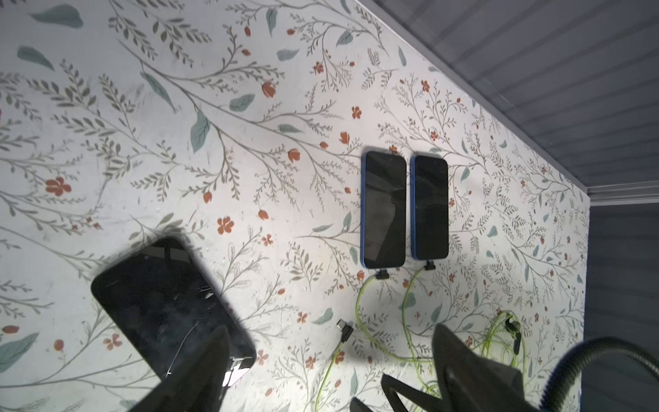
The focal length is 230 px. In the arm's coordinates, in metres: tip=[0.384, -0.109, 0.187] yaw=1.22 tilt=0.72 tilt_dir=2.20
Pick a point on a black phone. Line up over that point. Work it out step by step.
Black phone: at (383, 166)
Going straight down, the gripper lands at: (259, 273)
Gap right in the picture ≈ 0.157 m
Gap up in the picture ≈ 0.123 m
Picture right, in the arm's axes = (cos(yaw), sin(yaw)) = (cos(1.22), sin(1.22)) = (0.344, 0.939)
Picture up, in the arm's axes = (-sin(yaw), cos(yaw)) = (-0.939, 0.344)
Move = gap right · picture right + gap up · picture up = 0.157 · (0.344, 0.939) + 0.123 · (-0.939, 0.344) = (-0.061, 0.190) m
New position = tip + move = (0.384, -0.109) + (-0.061, 0.190) = (0.323, 0.081) m
Length of the move = √((-0.061)² + 0.190²) = 0.200 m
Lined up before moving (within 0.02 m)? 0.200 ≥ 0.02, so no
